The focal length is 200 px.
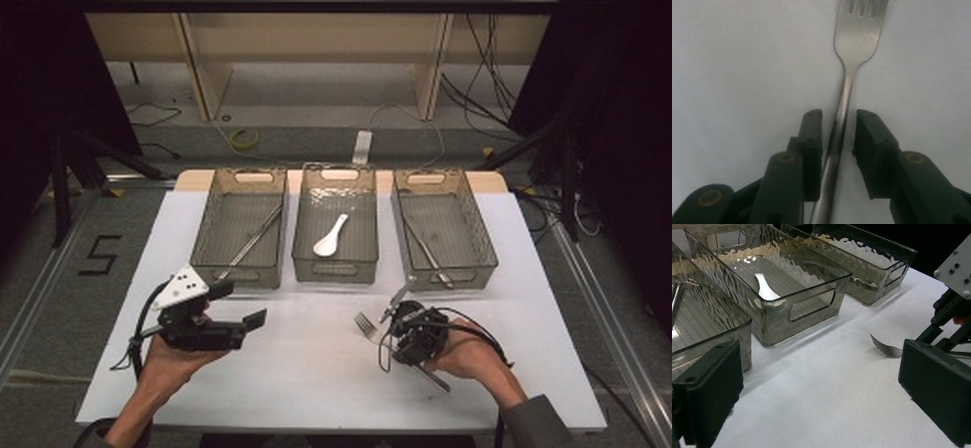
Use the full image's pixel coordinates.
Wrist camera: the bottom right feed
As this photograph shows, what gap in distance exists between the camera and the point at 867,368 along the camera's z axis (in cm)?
27.9

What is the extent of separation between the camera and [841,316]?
1.156 feet

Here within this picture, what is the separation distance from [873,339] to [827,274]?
131 millimetres

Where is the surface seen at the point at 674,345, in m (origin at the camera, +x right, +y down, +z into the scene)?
(-0.183, 0.012, 0.237)

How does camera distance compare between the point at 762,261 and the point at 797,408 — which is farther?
the point at 762,261

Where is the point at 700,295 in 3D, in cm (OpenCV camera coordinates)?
(-17.4, -5.9, 27.8)

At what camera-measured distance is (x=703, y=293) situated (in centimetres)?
26.5

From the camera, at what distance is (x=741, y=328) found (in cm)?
18.3

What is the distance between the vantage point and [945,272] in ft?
0.78

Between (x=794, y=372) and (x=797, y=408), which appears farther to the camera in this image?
(x=794, y=372)

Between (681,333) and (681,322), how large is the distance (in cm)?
2.3

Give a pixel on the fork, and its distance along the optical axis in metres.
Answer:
[886, 349], 0.301 metres

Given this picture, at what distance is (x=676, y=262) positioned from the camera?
30.3 centimetres

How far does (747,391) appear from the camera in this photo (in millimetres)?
218

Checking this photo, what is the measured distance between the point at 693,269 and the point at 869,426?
291 mm

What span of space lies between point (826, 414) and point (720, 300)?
17.8 centimetres

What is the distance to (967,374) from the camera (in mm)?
69

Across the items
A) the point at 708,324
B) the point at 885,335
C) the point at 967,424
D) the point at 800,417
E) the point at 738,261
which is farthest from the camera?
the point at 738,261
